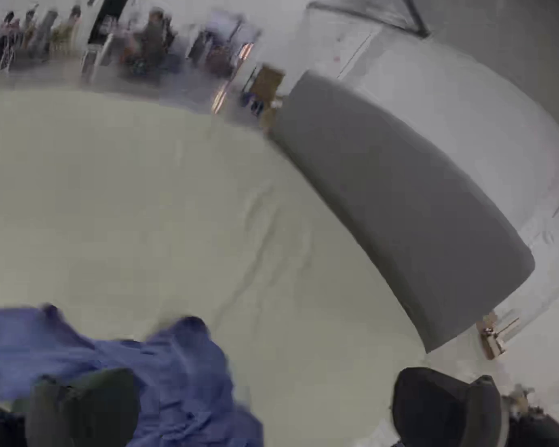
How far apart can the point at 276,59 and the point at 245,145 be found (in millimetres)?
7044

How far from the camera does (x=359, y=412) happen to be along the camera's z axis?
0.354 m

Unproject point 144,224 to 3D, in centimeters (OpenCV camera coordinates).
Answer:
(-28.7, -0.5, 43.7)

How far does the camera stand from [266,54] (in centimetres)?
607.3

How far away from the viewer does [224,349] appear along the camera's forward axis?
333 millimetres

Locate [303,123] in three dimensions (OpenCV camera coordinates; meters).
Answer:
(0.133, -0.544, 1.188)

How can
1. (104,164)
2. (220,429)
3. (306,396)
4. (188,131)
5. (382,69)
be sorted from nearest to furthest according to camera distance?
(220,429), (306,396), (104,164), (188,131), (382,69)

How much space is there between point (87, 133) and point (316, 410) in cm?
99.4

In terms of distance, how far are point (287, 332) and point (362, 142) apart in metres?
0.839

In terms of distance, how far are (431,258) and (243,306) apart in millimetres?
683

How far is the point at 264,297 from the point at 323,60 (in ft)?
28.972

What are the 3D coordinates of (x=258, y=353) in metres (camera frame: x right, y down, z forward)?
(-0.036, 0.228, 0.359)

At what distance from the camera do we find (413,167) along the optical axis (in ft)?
2.551

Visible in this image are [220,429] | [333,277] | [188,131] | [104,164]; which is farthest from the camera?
[188,131]

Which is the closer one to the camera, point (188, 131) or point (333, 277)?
point (333, 277)

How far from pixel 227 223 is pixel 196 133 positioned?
66.4cm

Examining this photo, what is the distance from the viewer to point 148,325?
291mm

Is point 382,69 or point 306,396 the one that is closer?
point 306,396

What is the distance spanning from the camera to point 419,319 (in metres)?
0.707

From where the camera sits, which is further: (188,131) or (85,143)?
(188,131)

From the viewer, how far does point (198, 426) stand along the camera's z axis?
208 millimetres

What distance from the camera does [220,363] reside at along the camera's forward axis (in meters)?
0.291

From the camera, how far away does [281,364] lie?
36.6 cm
